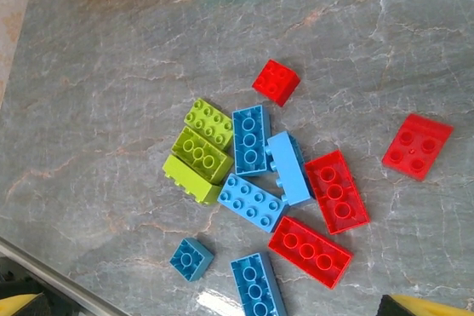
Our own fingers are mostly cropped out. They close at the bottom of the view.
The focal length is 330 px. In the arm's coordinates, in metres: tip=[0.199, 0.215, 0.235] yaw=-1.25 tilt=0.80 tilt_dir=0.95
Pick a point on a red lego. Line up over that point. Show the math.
Red lego: at (420, 140)
Spot straight below the gripper: (345, 264)
Offset right in the image: about 0.061 m
Offset up in the image: about 0.094 m
Image right, in the arm's axes = (cos(yaw), sin(yaw)) = (cos(-1.25), sin(-1.25)) = (0.315, -0.949)
Image up, in the arm's axes = (-sin(yaw), cos(yaw)) = (0.949, 0.315)
Move = offset right * image right + offset up * image up = 0.061 * (0.315, -0.949) + 0.094 * (0.949, 0.315) = (0.108, -0.028) m
Goal = tip + move = (0.199, 0.215) + (0.108, -0.028) = (0.307, 0.187) m
Distance to move = sqrt(0.108^2 + (-0.028)^2) = 0.112 m
Lined up before moving (within 0.02 m)? 0.112 >= 0.02, so no
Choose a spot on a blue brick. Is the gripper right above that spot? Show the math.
Blue brick: at (259, 293)
Spot straight below the gripper: (345, 264)
Offset right in the image: about -0.077 m
Offset up in the image: about -0.028 m
Image right, in the arm's axes = (cos(yaw), sin(yaw)) = (cos(-1.25), sin(-1.25)) = (0.315, -0.949)
Image up, in the arm's axes = (-sin(yaw), cos(yaw)) = (0.949, 0.315)
Move = offset right * image right + offset up * image up = -0.077 * (0.315, -0.949) + (-0.028) * (0.949, 0.315) = (-0.051, 0.064) m
Goal = tip + move = (0.199, 0.215) + (-0.051, 0.064) = (0.148, 0.279) m
Distance to move = sqrt((-0.051)^2 + 0.064^2) = 0.082 m
Lined up (within 0.02 m)? 0.082 >= 0.02, so no
